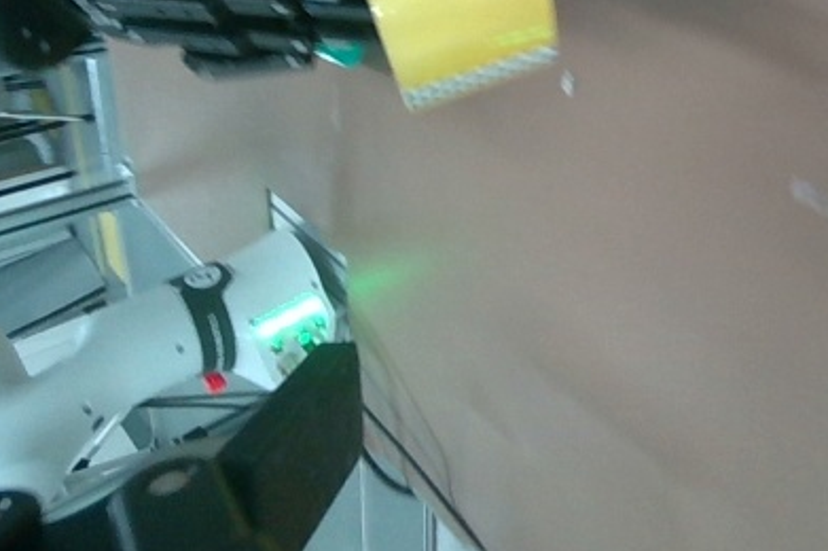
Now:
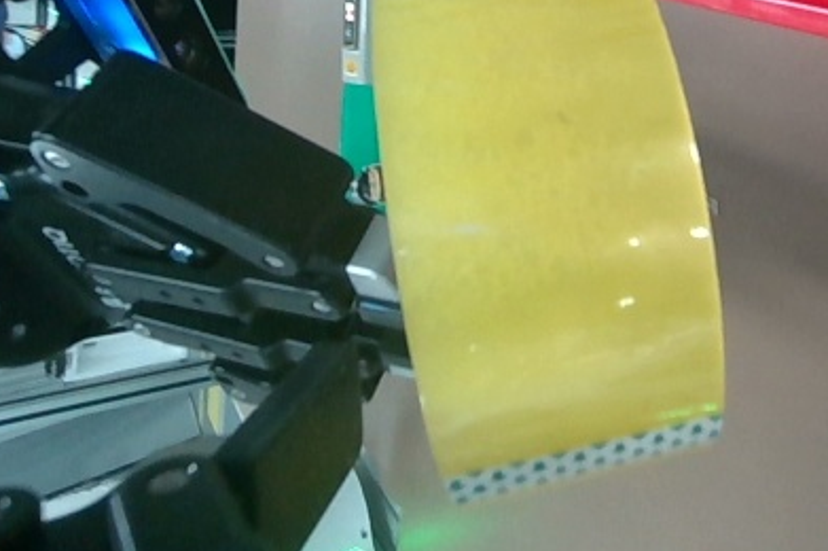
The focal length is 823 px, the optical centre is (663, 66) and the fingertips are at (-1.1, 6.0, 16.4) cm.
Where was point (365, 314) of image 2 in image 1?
[310, 11]
